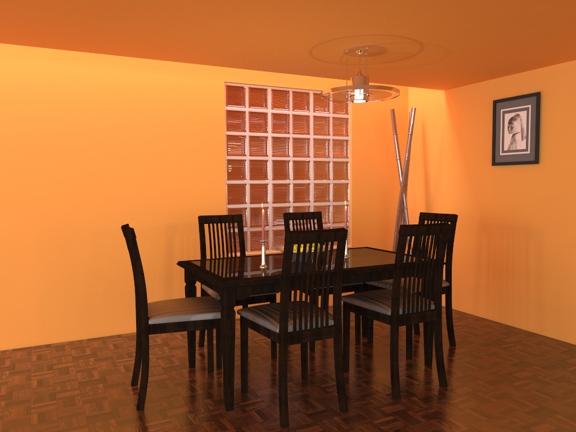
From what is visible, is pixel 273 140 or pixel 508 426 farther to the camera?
pixel 273 140

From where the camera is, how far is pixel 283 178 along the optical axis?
381cm

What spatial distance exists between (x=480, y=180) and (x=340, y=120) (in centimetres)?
117

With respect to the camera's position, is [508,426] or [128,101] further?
[128,101]

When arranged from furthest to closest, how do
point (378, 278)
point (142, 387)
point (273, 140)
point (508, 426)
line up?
point (273, 140) > point (378, 278) > point (142, 387) > point (508, 426)

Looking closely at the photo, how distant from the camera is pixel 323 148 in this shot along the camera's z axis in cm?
395

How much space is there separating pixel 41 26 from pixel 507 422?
267 cm

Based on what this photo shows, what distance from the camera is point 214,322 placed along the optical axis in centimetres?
228

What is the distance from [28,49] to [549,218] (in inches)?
133

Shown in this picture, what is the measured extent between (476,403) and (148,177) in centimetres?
236

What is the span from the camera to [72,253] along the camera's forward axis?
315cm

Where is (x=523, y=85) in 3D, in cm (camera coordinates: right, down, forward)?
(156, -86, 329)

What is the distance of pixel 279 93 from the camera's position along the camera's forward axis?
3.76 metres

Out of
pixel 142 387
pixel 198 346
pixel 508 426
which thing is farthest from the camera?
pixel 198 346

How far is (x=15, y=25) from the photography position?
2.27m

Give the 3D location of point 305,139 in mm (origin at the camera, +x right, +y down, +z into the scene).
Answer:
(138, -594, 3884)

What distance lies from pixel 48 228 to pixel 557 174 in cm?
317

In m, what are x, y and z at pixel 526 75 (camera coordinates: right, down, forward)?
(1.56, -0.92, 3.27)

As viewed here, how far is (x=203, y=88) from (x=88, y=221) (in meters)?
1.19

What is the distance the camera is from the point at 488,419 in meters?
2.08

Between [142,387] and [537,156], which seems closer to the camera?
[142,387]

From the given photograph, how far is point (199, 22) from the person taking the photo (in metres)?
2.24

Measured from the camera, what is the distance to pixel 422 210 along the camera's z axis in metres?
4.19
